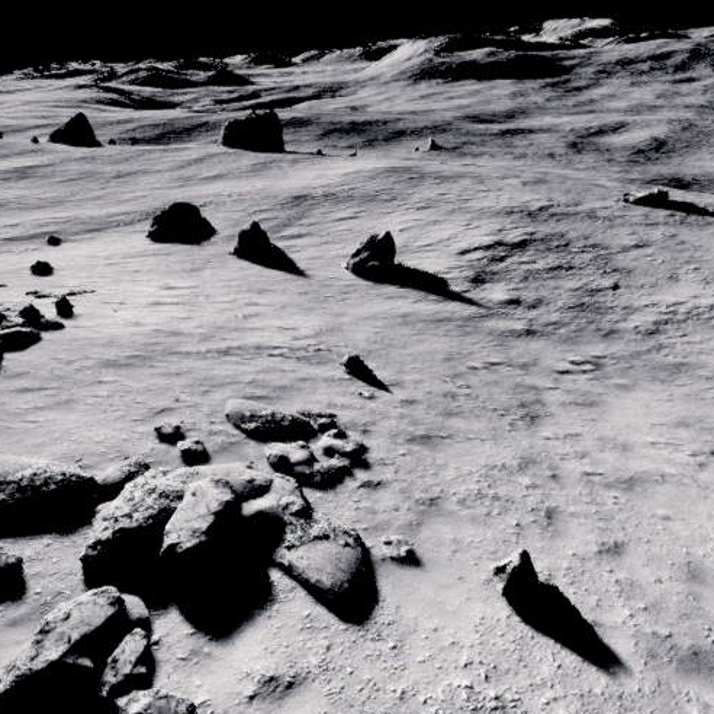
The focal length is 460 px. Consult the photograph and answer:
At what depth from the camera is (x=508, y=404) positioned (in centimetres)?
1334

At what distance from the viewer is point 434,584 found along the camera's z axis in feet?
21.7

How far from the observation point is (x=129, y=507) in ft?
21.4

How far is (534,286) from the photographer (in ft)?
80.7

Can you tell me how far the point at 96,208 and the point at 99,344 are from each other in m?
44.0

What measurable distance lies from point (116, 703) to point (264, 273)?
23114mm

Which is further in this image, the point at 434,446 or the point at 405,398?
the point at 405,398

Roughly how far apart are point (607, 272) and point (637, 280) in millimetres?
1646

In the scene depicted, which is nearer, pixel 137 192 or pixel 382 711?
pixel 382 711

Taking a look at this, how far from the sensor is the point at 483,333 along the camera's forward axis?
738 inches

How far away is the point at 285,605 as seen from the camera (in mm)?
5832

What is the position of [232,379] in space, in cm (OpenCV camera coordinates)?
(-340, 62, 1247)

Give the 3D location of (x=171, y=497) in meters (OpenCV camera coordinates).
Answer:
(-2.84, 2.15, 6.88)

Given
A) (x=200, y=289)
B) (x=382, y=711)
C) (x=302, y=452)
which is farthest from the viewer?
(x=200, y=289)

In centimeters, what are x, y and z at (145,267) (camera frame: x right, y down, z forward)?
(-1260, -529, 2711)

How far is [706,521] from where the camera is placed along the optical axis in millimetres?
8990

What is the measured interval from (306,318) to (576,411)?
10289 mm

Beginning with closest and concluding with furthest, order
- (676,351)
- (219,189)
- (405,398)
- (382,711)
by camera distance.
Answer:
(382,711) → (405,398) → (676,351) → (219,189)

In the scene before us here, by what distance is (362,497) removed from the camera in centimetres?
838

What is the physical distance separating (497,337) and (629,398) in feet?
17.2

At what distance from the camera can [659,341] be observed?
61.6 feet

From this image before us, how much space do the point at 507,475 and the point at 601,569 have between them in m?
2.59
